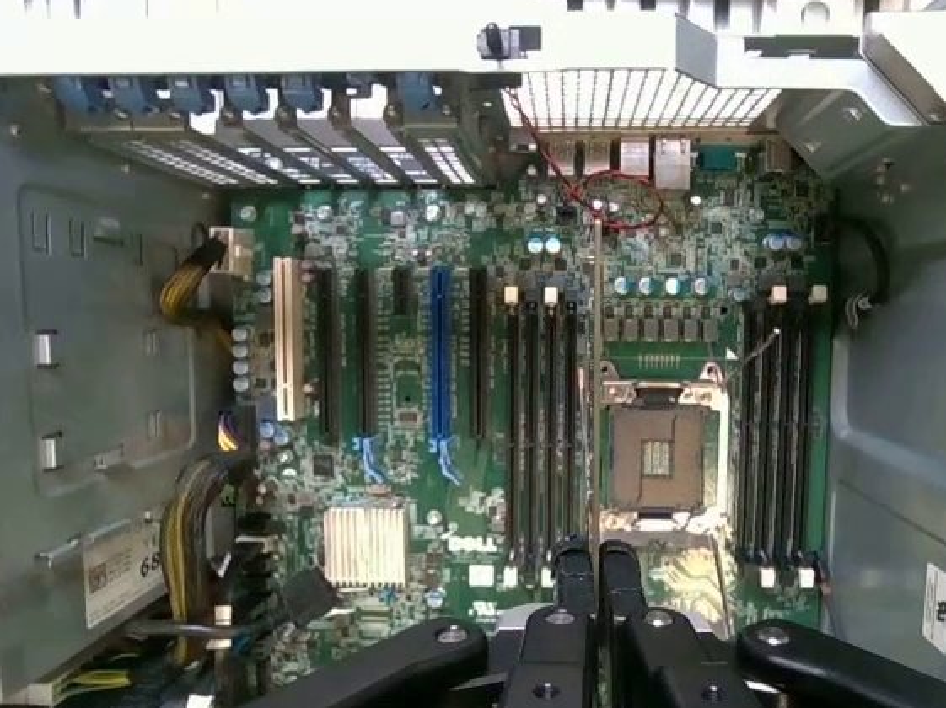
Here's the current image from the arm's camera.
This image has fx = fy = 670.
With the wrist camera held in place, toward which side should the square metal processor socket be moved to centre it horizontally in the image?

left

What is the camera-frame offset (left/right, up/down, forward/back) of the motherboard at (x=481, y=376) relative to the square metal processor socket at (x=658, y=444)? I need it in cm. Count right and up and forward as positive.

-9.5, 3.6, -0.1

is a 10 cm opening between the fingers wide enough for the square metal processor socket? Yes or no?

yes

